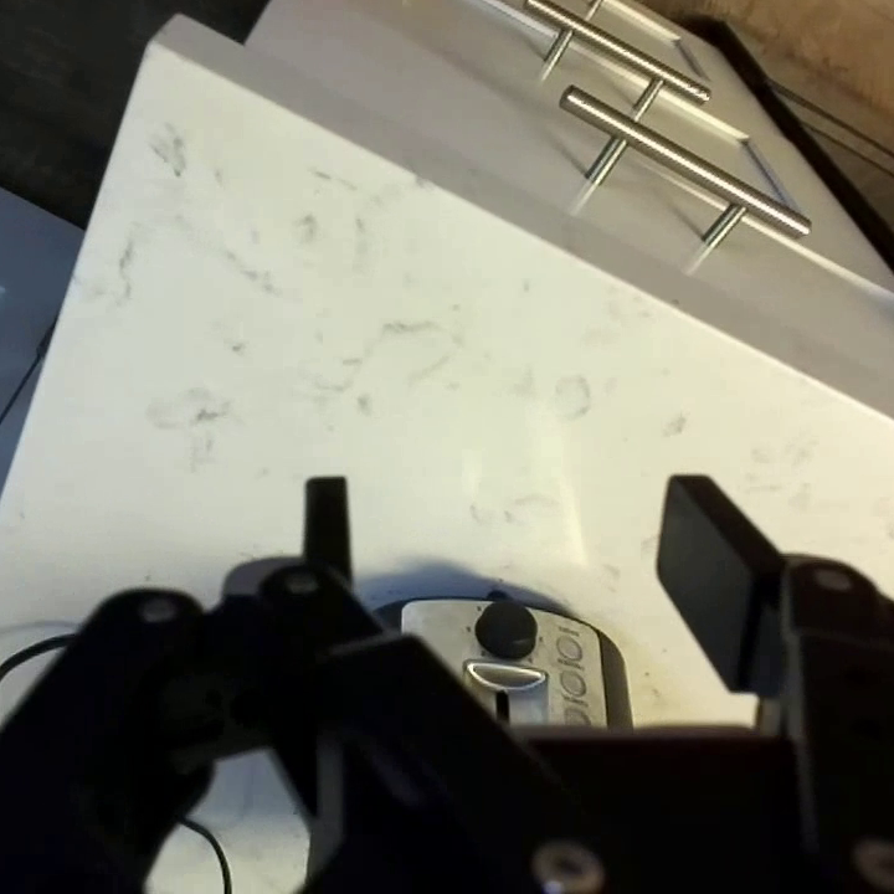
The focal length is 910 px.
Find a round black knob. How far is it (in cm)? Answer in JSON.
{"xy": [505, 625], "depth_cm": 43.4}
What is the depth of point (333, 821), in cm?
10.4
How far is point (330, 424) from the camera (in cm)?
42.1
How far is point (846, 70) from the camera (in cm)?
117.2
